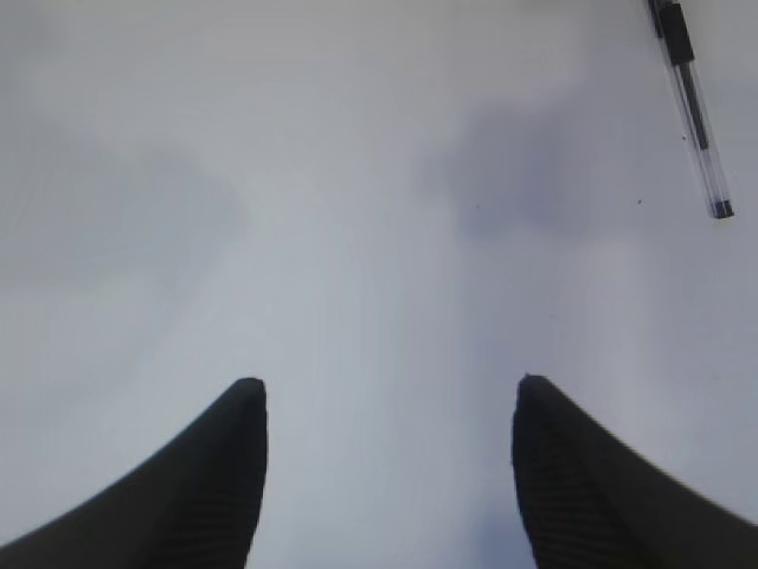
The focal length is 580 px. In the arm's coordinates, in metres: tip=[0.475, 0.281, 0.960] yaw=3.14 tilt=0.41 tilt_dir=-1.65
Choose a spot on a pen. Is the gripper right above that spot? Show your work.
Pen: at (669, 23)
Spot straight below the gripper: (373, 341)
Offset right in the image ≈ 0.151 m
Offset up in the image ≈ 0.165 m
Image right, in the arm's axes = (cos(yaw), sin(yaw)) = (cos(3.14), sin(3.14)) = (-1.000, 0.002)
Image up, in the arm's axes = (-sin(yaw), cos(yaw)) = (-0.002, -1.000)
Move = offset right · image right + offset up · image up = 0.151 · (-1.000, 0.002) + 0.165 · (-0.002, -1.000) = (-0.151, -0.165) m
Target = tip + move = (0.475, 0.281) + (-0.151, -0.165) = (0.324, 0.116) m
Distance to move = √((-0.151)² + (-0.165)²) = 0.224 m
Lined up (within 0.02 m)? 0.224 ≥ 0.02, so no
